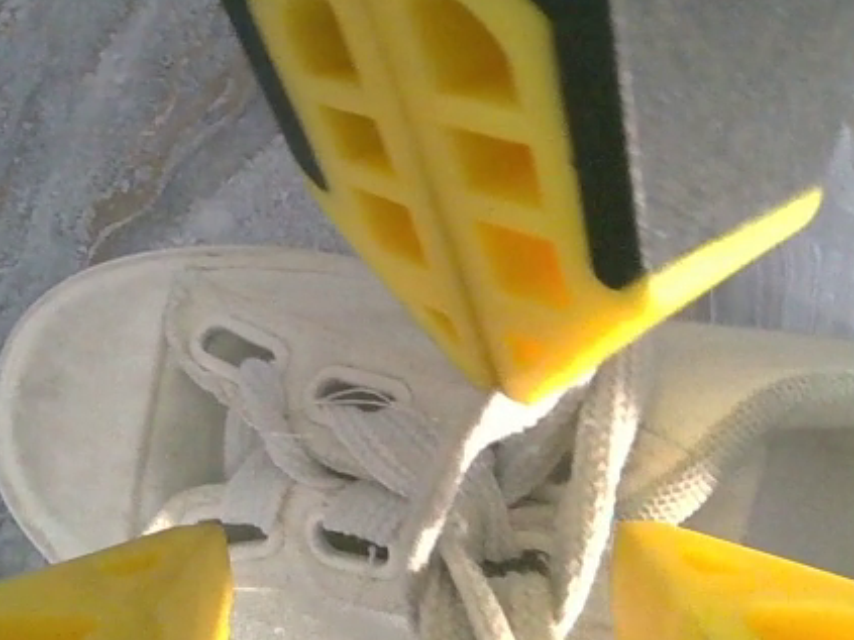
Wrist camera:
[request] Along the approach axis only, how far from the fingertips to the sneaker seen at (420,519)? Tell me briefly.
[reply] Looks like 9 millimetres.
